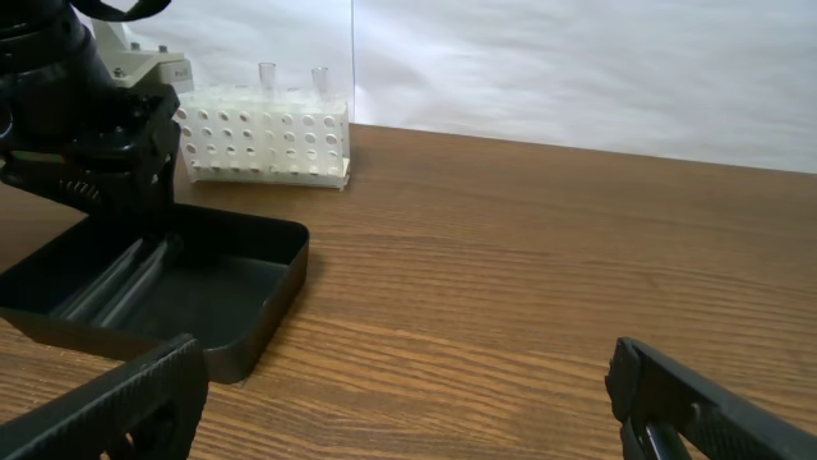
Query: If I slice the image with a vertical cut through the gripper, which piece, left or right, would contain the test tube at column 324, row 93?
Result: left
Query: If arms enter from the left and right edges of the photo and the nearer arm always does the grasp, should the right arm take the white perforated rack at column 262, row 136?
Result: no
